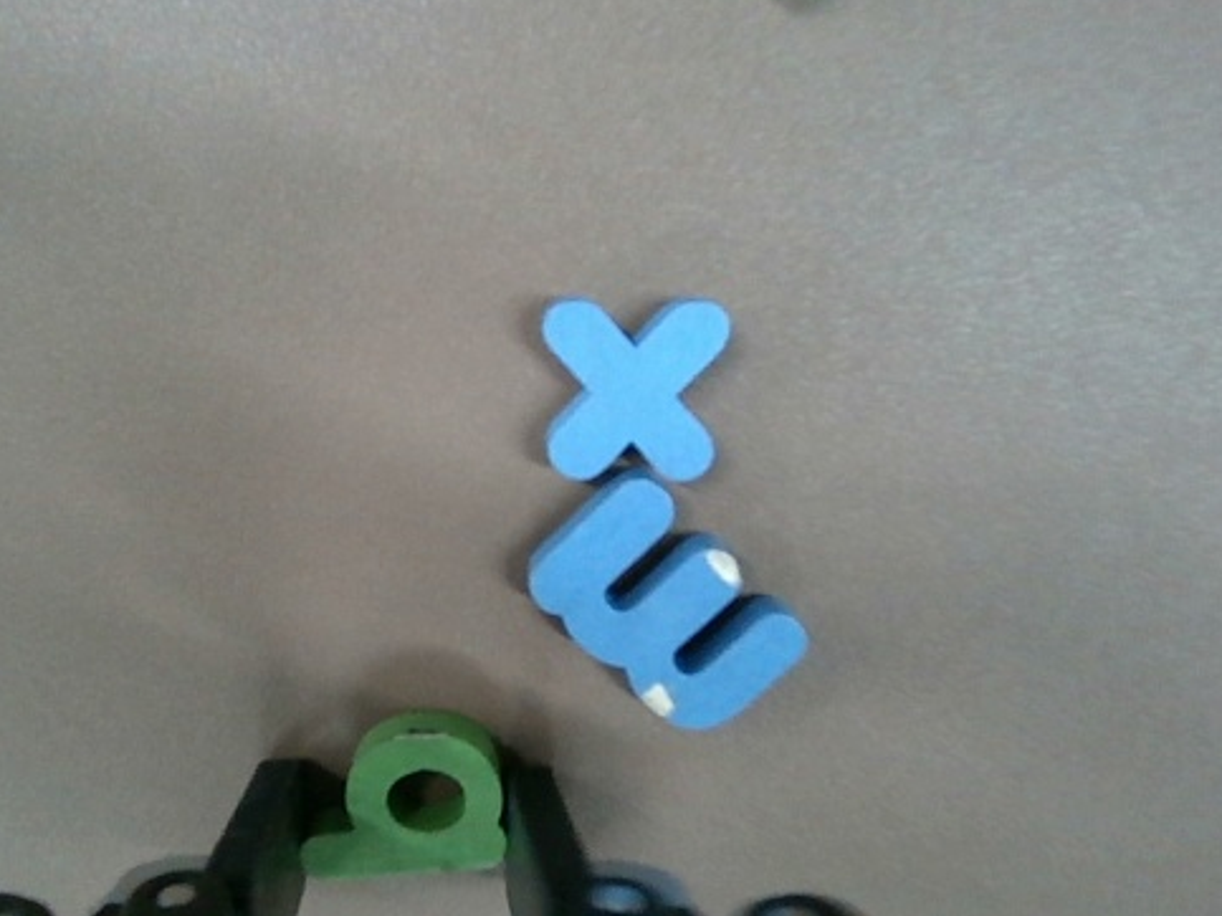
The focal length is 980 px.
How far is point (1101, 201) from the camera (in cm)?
12.8
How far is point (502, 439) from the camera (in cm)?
14.1
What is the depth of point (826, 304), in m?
0.13
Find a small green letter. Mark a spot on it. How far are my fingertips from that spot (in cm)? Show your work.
Where the fingertips would meet: pixel (407, 854), depth ≈ 16.4 cm
Small green letter: pixel (401, 828), depth ≈ 14.9 cm
Forward = object depth - fingertip depth = 14.9 - 16.4 = -1.5 cm
Right of the fingertips ≈ 0.0 cm
Down from the fingertips ≈ -1.0 cm
Straight-line distance = sqrt(forward^2 + right^2 + down^2) = sqrt((-1.5)^2 + 0.0^2 + (-1.0)^2) = 1.8 cm
